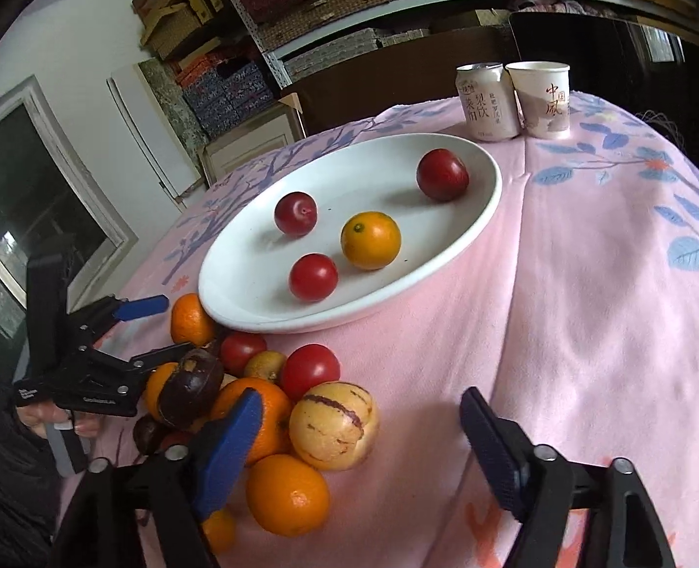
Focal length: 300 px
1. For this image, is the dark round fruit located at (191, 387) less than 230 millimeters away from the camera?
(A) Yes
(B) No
A
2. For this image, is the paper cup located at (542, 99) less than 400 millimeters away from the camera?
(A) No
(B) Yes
B
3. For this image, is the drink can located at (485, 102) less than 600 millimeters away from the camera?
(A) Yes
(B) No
A
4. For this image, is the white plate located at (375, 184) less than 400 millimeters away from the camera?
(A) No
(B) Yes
B
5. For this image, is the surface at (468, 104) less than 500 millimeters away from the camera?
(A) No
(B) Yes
B
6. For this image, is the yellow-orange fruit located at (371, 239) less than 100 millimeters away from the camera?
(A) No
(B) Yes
A
